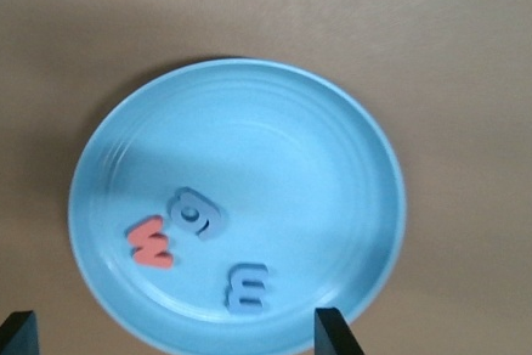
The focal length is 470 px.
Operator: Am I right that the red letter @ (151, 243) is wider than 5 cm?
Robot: no
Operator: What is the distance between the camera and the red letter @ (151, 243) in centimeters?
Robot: 29.5 cm
